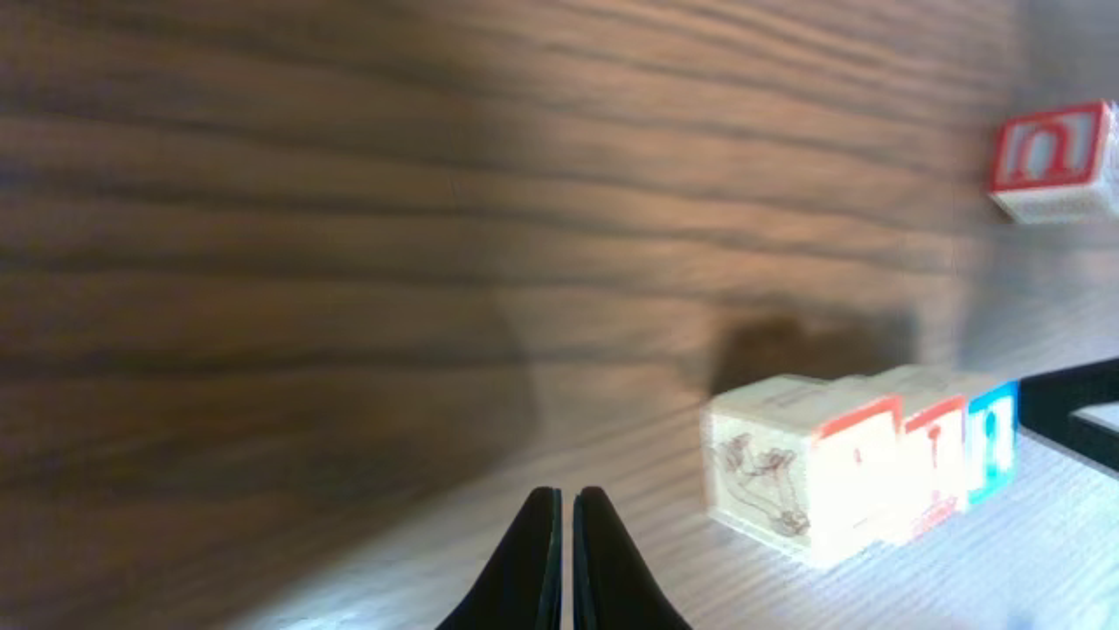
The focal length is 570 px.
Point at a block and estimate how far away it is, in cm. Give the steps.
Position in the image: (1055, 177)
Edges: (1051, 113), (1057, 221)
Apparent span = √((1057 - 1051)² + (221 - 113)²) = 108 px
Physical span ≈ 3.8 cm
Distance from the camera = focal length · physical span / apparent span = 570 · 3.8 / 108 = 20.1 cm
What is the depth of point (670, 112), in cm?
12.6
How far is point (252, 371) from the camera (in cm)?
8.6
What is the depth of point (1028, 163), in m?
0.195
